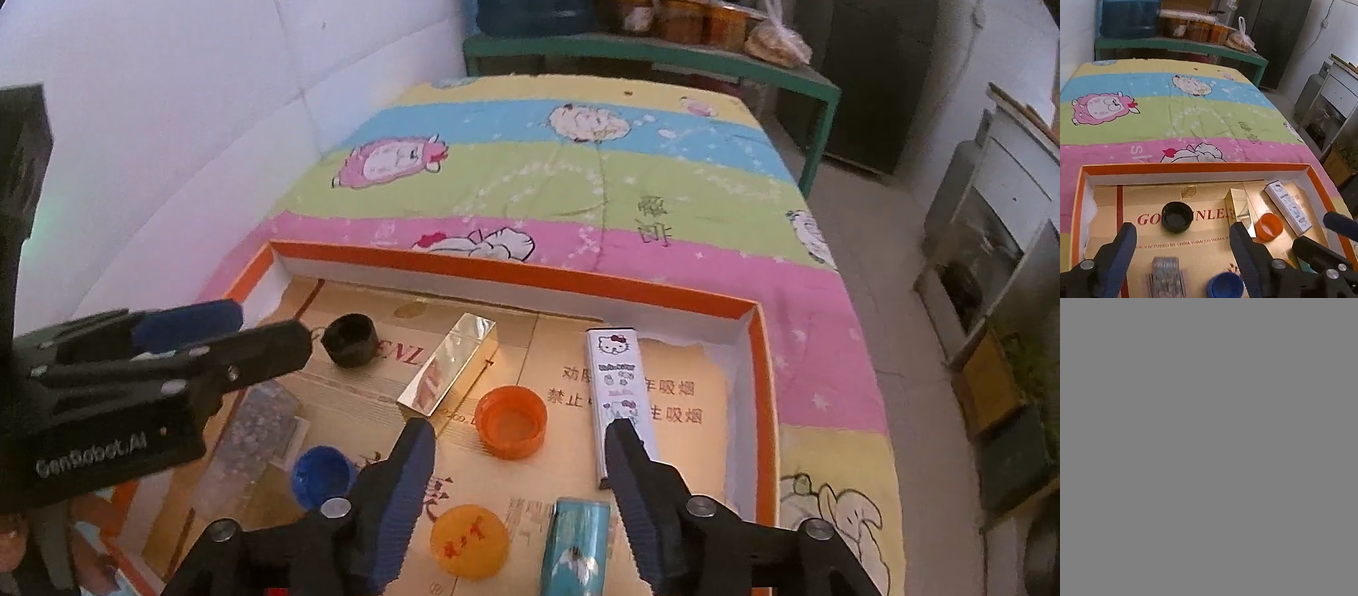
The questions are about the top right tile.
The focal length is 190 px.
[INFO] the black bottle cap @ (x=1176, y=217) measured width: 1.2 in.
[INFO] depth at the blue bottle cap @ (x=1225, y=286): 5.6 in.
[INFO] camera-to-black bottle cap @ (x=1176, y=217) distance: 7.4 in.
